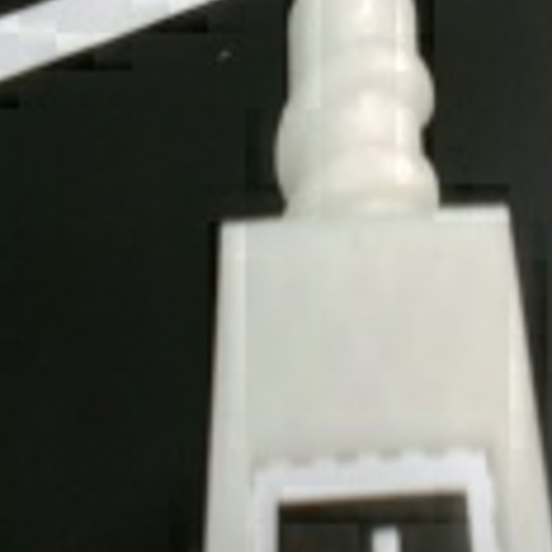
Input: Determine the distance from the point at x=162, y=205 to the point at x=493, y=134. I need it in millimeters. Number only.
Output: 63
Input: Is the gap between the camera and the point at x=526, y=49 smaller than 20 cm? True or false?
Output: true
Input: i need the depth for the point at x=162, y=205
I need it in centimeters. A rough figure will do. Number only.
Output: 14
